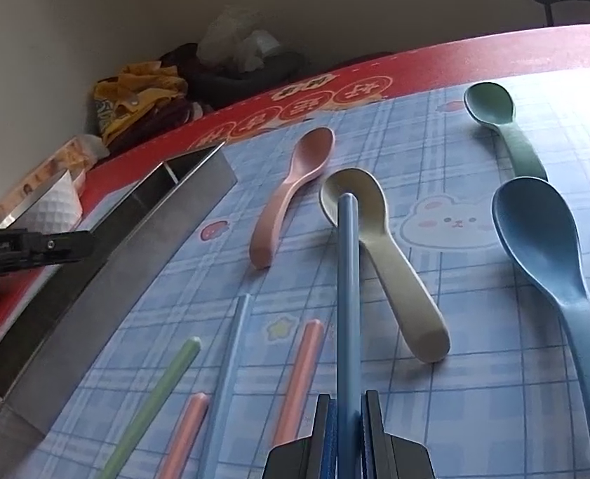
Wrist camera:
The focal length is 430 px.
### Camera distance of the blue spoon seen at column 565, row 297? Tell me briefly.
The blue spoon seen at column 565, row 297 sits about 13.1 cm away.

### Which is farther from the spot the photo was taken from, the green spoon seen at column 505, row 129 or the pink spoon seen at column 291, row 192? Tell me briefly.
The pink spoon, I'd say.

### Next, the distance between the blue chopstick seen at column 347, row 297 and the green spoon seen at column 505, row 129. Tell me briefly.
The distance is about 17.1 cm.

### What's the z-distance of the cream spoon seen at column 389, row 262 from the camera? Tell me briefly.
Around 18.3 cm.

